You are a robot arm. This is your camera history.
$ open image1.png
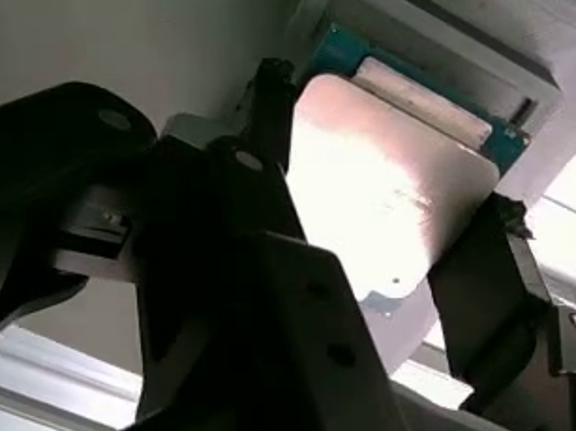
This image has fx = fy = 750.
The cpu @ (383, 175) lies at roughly 6 inches from the camera.
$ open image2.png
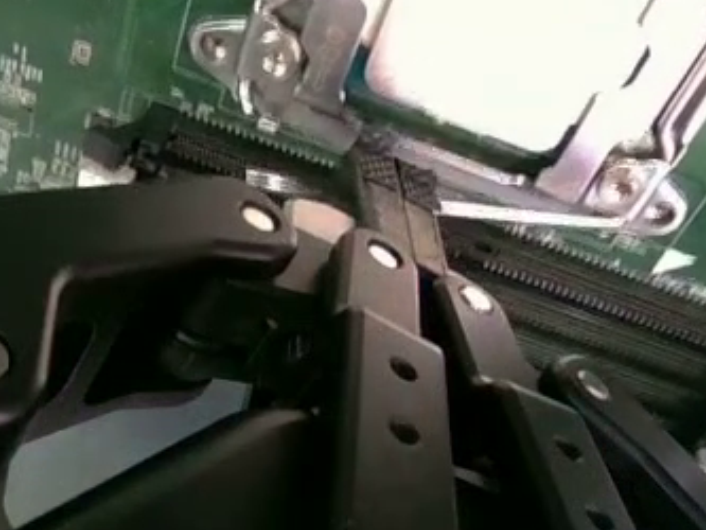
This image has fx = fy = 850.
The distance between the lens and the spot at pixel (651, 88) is 6 inches.
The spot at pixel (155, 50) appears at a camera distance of 6 inches.
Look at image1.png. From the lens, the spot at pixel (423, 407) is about 3 inches away.
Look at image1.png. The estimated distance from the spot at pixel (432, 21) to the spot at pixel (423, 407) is 4 inches.
